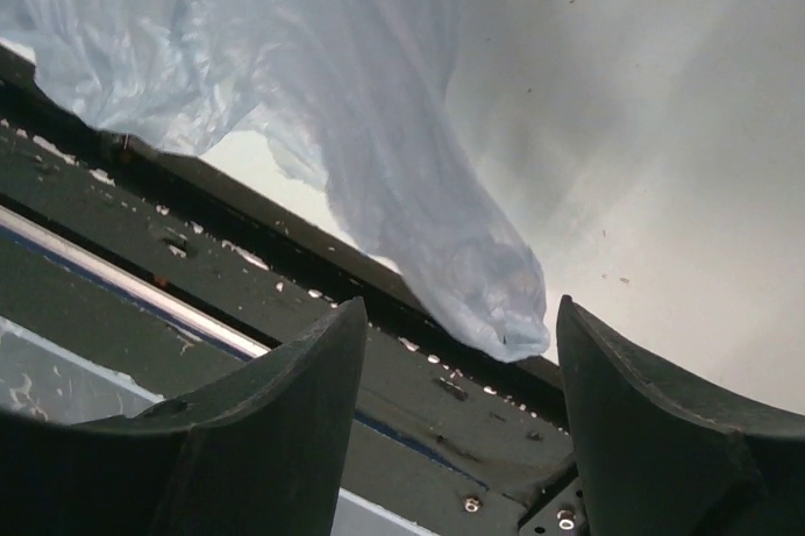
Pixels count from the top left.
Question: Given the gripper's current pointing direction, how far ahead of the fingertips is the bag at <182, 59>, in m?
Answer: 0.097 meters.

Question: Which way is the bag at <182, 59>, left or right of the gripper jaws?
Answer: Left.

